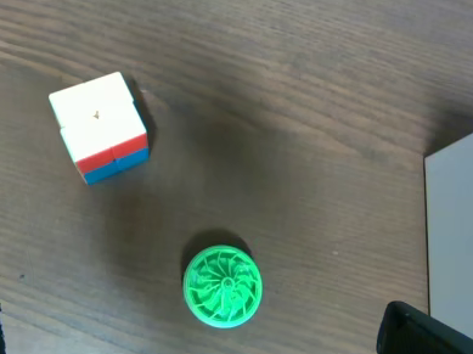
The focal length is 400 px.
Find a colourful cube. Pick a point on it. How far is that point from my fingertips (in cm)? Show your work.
Where the fingertips would meet: at (181, 323), depth ≈ 9.5 cm
Colourful cube: at (100, 121), depth ≈ 24.8 cm
Forward = object depth − fingertip depth = 24.8 − 9.5 = 15.3 cm
Right of the fingertips ≈ -5.3 cm
Down from the fingertips ≈ -7.3 cm
Total distance = √(forward² + right² + down²) = √(15.3² + (-5.3)² + (-7.3)²) = 17.8 cm
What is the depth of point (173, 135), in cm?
30.8
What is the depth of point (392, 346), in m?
0.085
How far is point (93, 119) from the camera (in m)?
0.248
